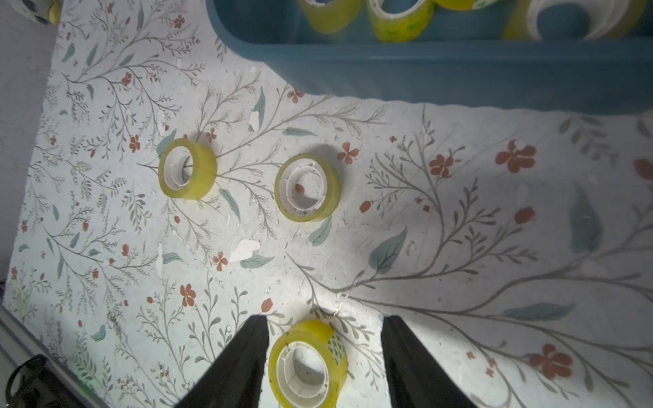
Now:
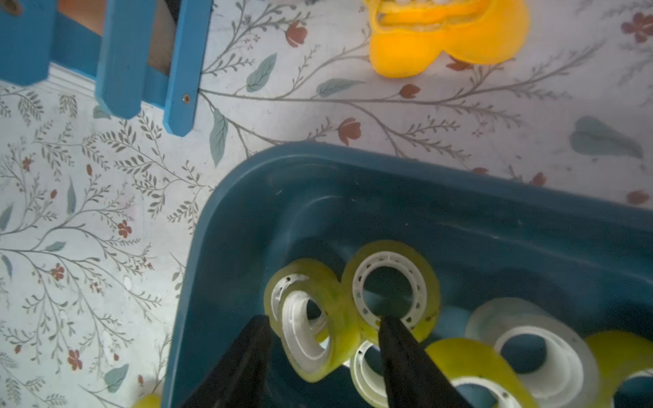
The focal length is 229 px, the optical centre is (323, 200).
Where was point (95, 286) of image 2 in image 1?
[154, 75]
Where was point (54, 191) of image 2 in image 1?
[128, 15]
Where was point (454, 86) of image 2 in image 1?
out of view
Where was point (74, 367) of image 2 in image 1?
[134, 148]
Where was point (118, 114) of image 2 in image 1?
out of view
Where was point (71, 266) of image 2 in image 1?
[137, 67]
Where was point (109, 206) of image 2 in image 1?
[168, 7]
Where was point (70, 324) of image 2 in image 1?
[133, 114]
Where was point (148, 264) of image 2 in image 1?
[196, 39]
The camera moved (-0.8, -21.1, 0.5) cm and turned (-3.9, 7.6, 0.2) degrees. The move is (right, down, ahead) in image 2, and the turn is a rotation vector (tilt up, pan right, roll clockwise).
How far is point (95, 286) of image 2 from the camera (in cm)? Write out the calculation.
Same point in image 1: (154, 75)
Lens distortion: small, but non-square pixels can throw off triangulation
Depth ≈ 20.4 cm
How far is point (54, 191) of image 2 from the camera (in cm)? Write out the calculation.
Same point in image 1: (128, 15)
Lens distortion: small, but non-square pixels can throw off triangulation
Depth ≈ 21.7 cm
